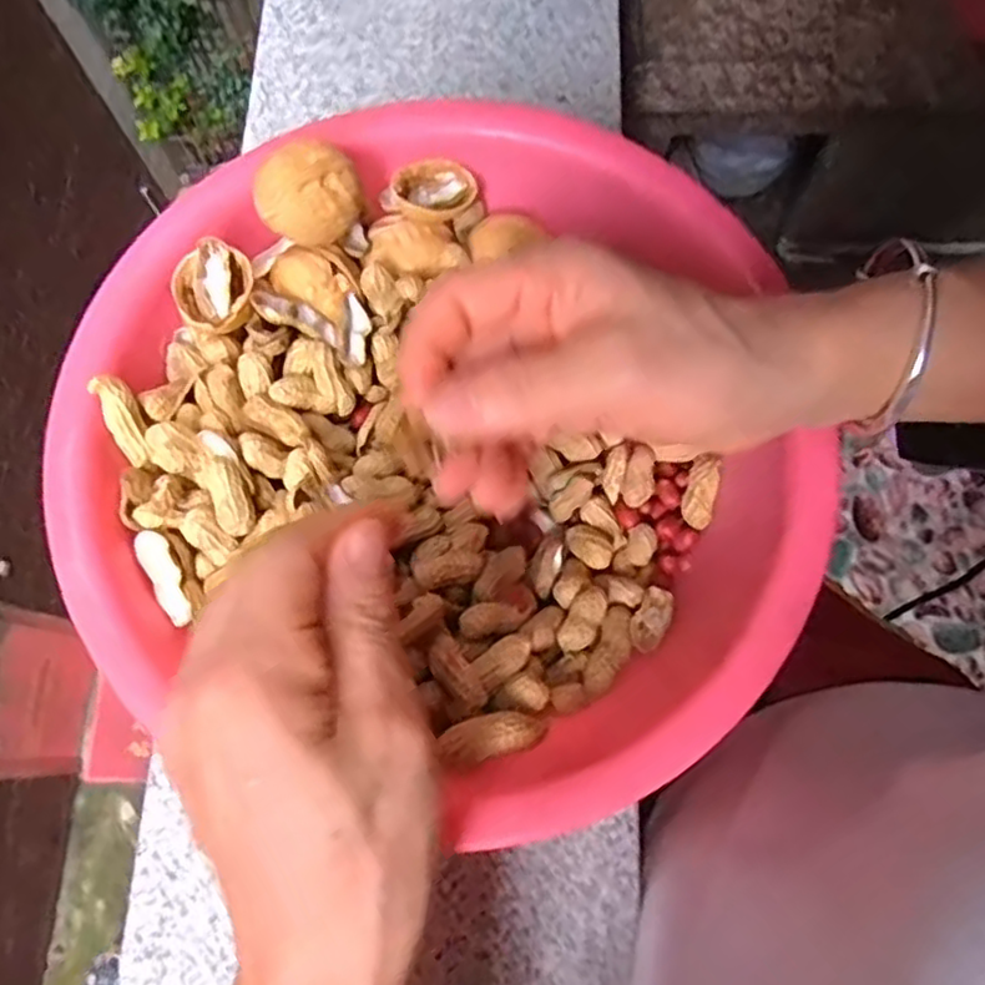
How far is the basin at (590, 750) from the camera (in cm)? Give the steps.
Edges: (44, 475), (837, 475)
True size ≈ 29.3 cm
Size in pixels = 837 - 44 = 793 px
Focal length ≈ 780 px
Depth = focal length × true size / size in pixels = 780 × 29.3 / 793 = 28.8 cm
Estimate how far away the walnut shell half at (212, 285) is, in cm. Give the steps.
Edges: (213, 236), (214, 333)
True size ≈ 3.6 cm
Size in pixels = √((214 - 213)² + (333 - 236)²) = 97 px
Depth = focal length × true size / size in pixels = 780 × 3.6 / 97 = 28.9 cm
